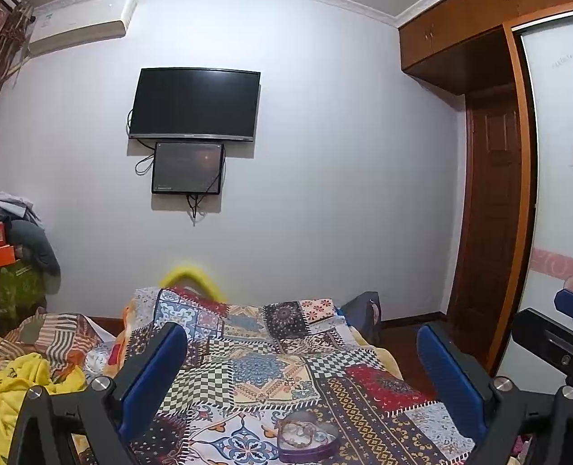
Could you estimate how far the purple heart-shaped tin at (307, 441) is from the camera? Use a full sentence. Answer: Seen from the camera, the purple heart-shaped tin at (307, 441) lies at a depth of 1.1 ft.
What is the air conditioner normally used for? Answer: cooling the room
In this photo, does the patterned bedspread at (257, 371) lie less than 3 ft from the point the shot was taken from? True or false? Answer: True.
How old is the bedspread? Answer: can't tell from the photo
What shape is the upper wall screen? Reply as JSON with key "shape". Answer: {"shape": "rectangle"}
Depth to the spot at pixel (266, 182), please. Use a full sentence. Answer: The camera sees the spot at pixel (266, 182) at a depth of 5.3 ft.
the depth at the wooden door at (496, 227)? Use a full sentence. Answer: Looking through the camera, the wooden door at (496, 227) is about 5.3 ft away.
